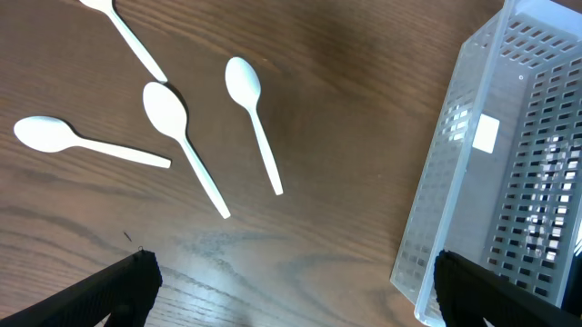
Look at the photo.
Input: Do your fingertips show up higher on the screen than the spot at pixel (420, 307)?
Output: Yes.
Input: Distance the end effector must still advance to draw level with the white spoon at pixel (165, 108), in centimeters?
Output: 25cm.
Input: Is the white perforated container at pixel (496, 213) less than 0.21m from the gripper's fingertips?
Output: No
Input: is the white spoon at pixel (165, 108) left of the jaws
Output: Yes
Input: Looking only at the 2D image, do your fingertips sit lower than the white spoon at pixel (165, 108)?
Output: Yes.
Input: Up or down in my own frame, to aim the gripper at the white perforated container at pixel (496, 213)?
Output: Down.
